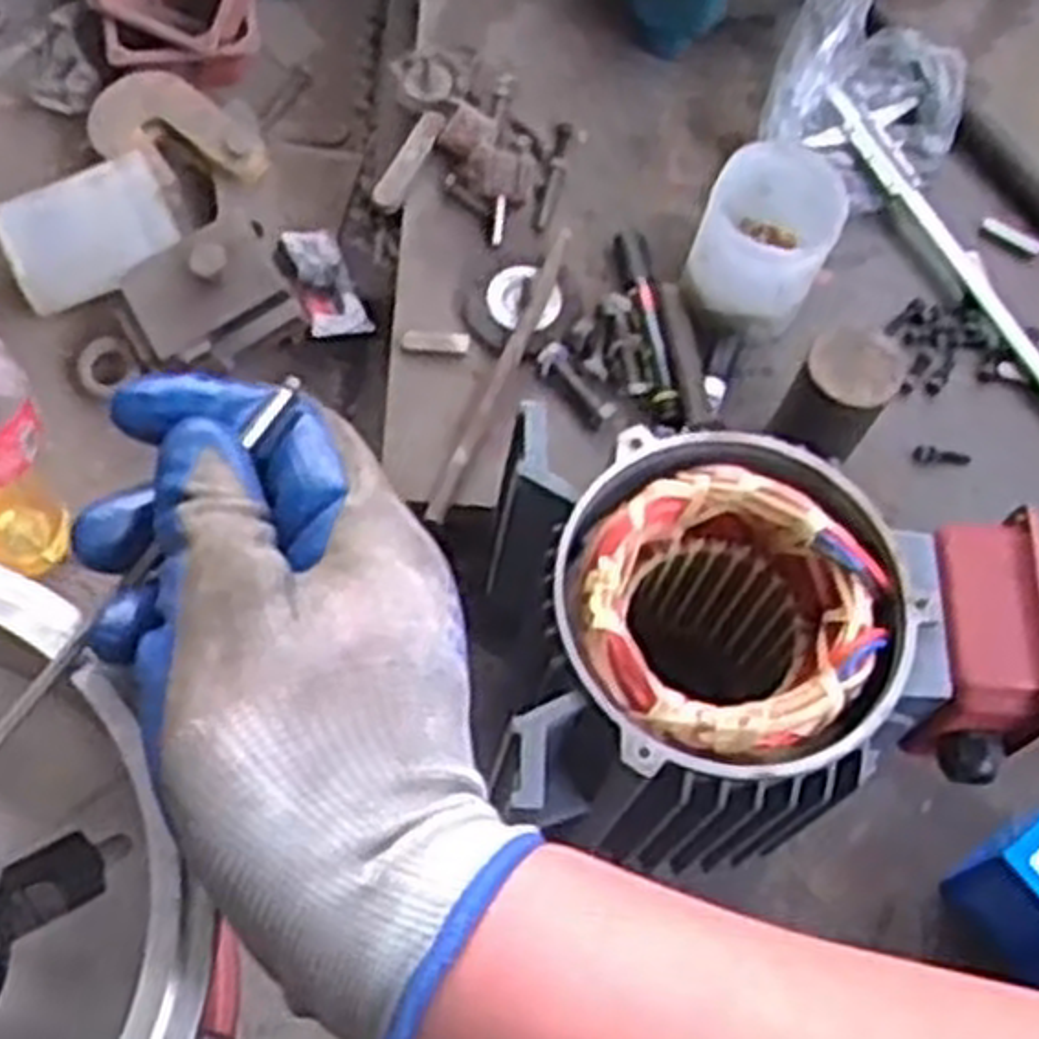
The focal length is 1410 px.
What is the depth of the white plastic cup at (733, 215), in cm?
82.7
